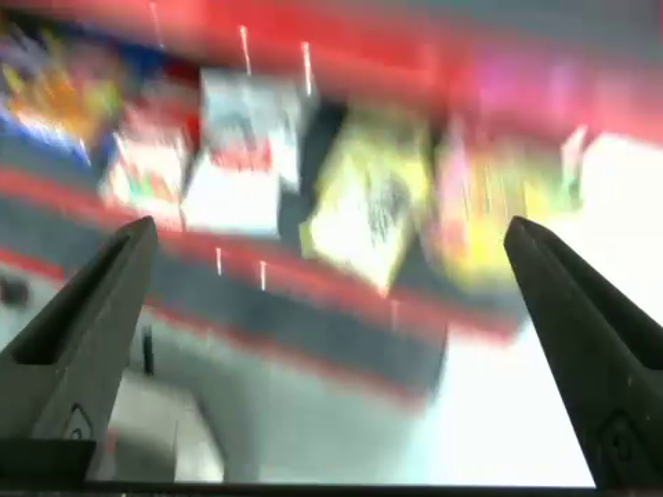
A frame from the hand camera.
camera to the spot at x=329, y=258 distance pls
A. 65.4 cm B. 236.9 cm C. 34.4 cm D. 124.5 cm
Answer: A.
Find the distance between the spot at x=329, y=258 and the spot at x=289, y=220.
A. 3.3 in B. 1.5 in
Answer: A.
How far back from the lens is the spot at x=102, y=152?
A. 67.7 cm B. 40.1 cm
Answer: A.
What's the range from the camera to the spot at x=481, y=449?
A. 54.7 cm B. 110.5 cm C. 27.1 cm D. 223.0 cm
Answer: B.
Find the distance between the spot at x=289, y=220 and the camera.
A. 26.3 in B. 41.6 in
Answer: A.
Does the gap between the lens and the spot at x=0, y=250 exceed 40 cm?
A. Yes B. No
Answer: A.
